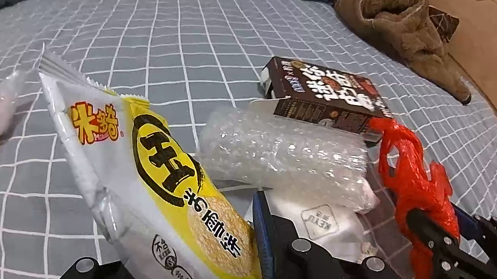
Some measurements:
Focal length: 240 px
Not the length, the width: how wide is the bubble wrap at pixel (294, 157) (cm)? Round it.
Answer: Roughly 6cm
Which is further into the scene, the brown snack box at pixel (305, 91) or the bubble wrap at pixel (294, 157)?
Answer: The brown snack box
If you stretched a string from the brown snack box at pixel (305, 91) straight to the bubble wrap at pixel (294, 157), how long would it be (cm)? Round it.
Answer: Roughly 9cm
